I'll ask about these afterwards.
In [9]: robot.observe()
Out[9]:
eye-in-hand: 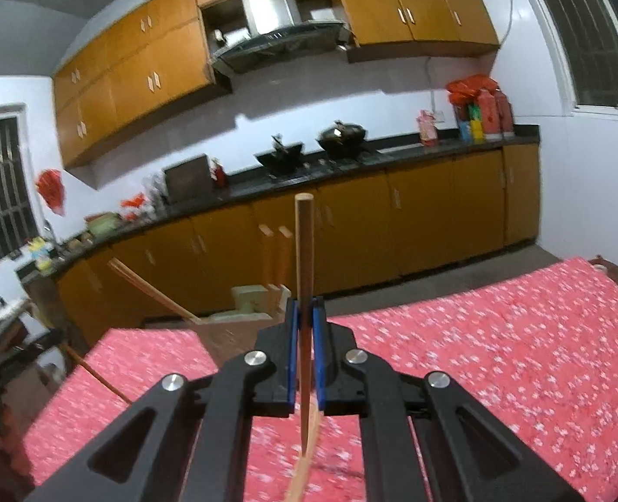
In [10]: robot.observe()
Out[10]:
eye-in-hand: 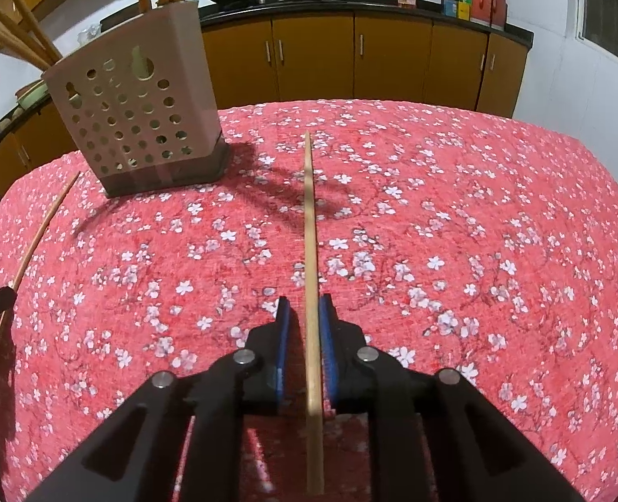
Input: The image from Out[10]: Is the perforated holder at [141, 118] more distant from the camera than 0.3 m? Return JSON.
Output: {"result": false}
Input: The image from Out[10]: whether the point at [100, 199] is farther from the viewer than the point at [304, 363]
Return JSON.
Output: {"result": true}
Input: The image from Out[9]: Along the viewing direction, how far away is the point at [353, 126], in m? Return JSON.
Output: {"result_m": 1.45}
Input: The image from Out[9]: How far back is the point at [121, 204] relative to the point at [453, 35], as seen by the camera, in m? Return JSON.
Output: {"result_m": 0.74}
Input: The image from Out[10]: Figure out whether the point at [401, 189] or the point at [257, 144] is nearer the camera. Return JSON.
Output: {"result": "point at [401, 189]"}
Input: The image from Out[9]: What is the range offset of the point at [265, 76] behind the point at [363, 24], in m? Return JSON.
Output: {"result_m": 0.47}
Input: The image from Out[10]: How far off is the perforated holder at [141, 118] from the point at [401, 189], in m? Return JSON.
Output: {"result_m": 0.20}
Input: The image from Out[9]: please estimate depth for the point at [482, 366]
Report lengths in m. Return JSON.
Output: {"result_m": 0.29}
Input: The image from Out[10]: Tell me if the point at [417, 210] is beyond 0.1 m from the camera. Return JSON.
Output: {"result": true}
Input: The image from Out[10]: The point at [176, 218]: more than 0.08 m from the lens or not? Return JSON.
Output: {"result": true}
